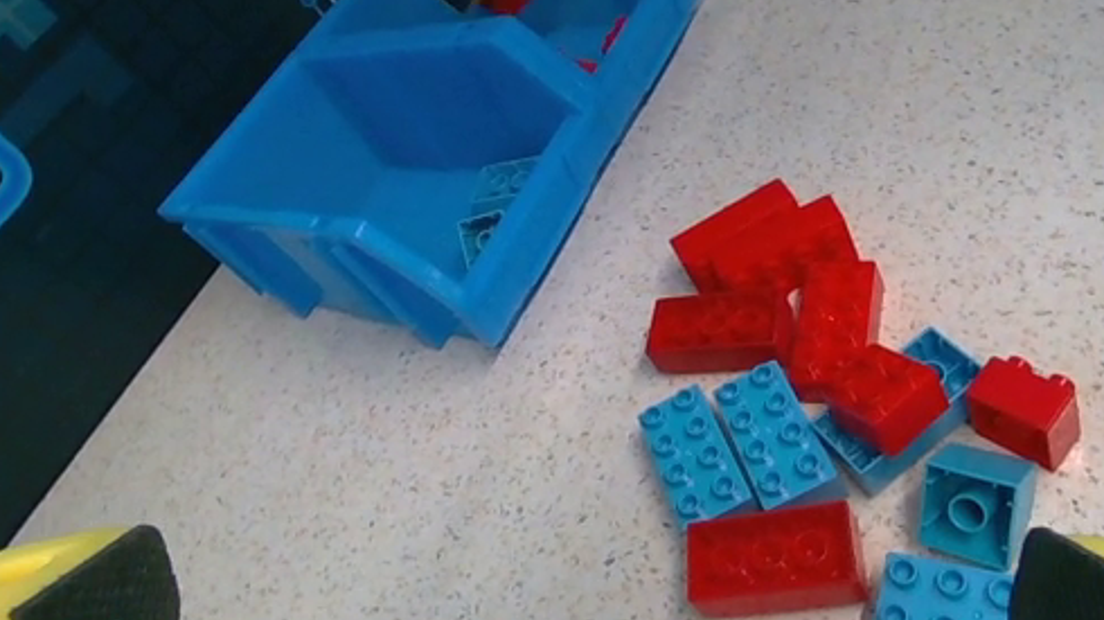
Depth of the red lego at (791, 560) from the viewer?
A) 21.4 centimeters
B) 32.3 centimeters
B)
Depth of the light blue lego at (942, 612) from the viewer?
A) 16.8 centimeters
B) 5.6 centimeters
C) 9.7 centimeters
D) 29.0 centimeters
D)
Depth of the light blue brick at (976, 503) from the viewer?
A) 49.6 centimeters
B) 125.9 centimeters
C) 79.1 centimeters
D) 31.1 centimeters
D)
